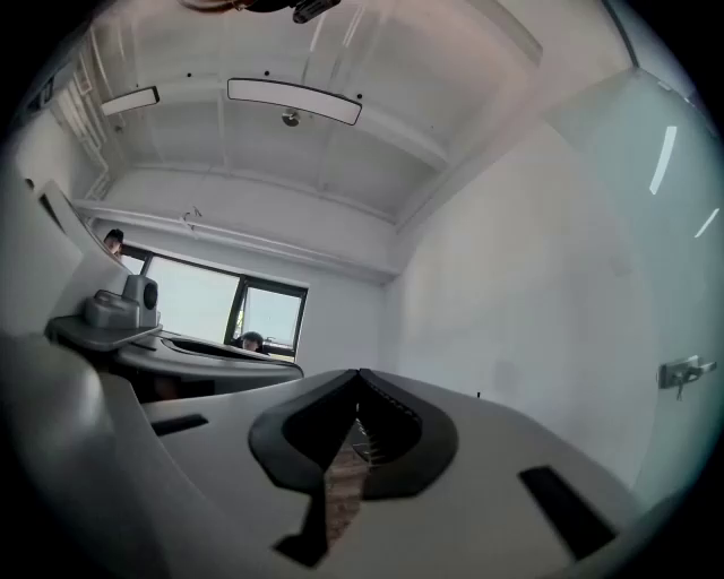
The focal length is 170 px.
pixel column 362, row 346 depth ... 2.14 metres
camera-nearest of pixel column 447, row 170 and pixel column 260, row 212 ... pixel column 447, row 170
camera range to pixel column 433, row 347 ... 1.32 metres
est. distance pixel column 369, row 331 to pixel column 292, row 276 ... 1.22 metres
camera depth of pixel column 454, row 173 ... 1.52 metres
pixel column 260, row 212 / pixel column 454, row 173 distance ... 2.40 metres
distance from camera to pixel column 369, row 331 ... 2.21 metres
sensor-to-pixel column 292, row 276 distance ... 2.03 metres
